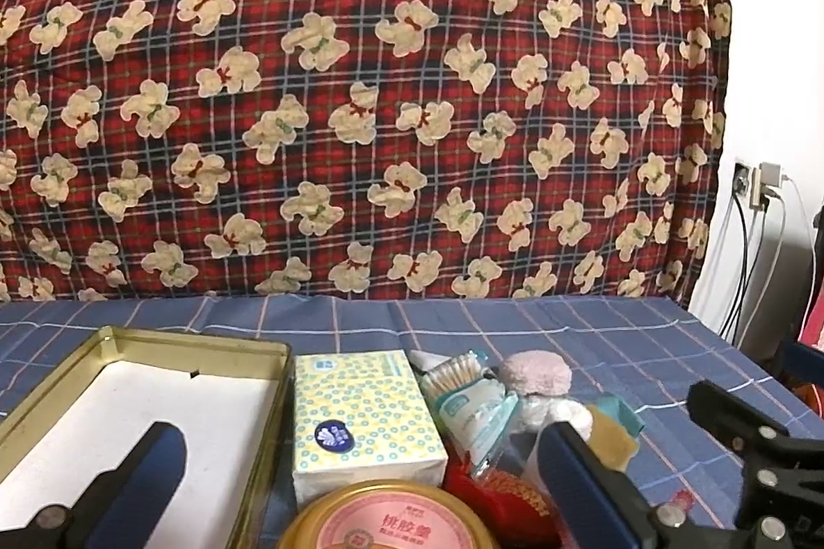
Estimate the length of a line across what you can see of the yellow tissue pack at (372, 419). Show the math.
Actual size: about 9.0 cm
Edge pixels: (294, 433), (429, 410)
Size in the image = sqrt((429 - 294)^2 + (433 - 410)^2) = 137 px
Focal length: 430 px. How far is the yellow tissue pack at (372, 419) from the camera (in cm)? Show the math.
Depth = focal length * actual size / size in the image = 430 * 9.0 / 137 = 28.2 cm
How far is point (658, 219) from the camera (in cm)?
60.1
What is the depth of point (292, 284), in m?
0.565
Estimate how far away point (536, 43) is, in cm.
46.3
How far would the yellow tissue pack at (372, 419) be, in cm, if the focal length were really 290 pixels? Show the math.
Depth = focal length * actual size / size in the image = 290 * 9.0 / 137 = 19.1 cm
